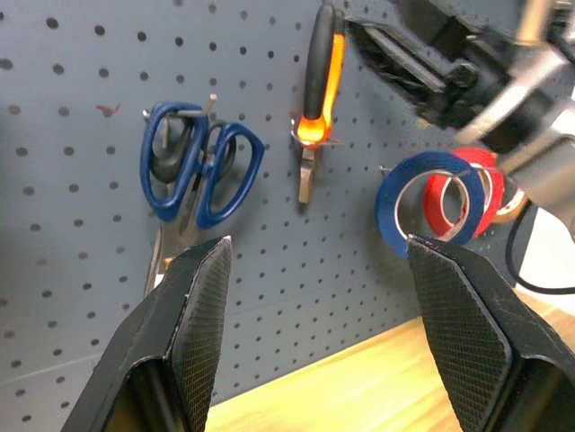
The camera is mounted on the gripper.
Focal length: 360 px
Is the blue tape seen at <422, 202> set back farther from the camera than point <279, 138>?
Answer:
Yes
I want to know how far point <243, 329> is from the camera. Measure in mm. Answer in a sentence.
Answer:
It's roughly 346 mm from the lens.
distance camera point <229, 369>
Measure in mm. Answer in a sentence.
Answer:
Its depth is about 351 mm.
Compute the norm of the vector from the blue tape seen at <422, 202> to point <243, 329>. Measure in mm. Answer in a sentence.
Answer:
It comes to 260 mm.
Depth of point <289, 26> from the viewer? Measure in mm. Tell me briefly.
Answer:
Looks like 280 mm.
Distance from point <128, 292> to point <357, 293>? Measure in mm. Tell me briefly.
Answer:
256 mm or so.
